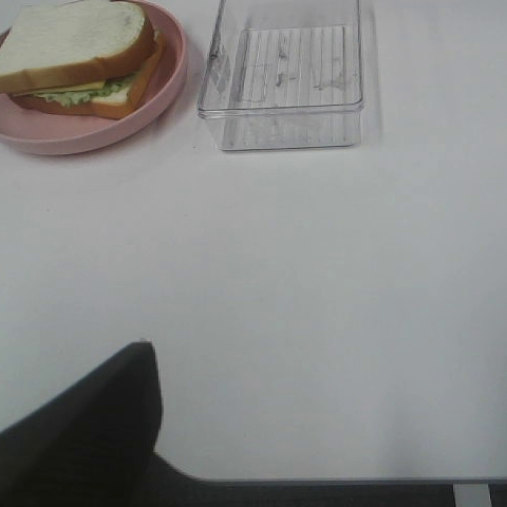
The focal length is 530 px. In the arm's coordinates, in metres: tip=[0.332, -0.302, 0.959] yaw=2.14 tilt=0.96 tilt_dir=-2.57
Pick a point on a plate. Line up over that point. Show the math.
Plate: at (27, 131)
Going straight down, the gripper lands at: (322, 504)
Offset right in the picture ≈ -0.256 m
Offset up in the picture ≈ 0.296 m
Picture right, in the arm's axes = (cos(yaw), sin(yaw)) = (cos(2.14), sin(2.14)) = (-0.539, 0.842)
Picture up, in the arm's axes = (-sin(yaw), cos(yaw)) = (-0.842, -0.539)
Move = offset right * picture right + offset up * picture up = -0.256 * (-0.539, 0.842) + 0.296 * (-0.842, -0.539) = (-0.111, -0.375) m
Target = tip + move = (0.332, -0.302) + (-0.111, -0.375) = (0.221, -0.677) m
Length of the move = sqrt((-0.111)^2 + (-0.375)^2) = 0.391 m
Lined up before the move (within 0.02 m)? 0.391 >= 0.02, so no
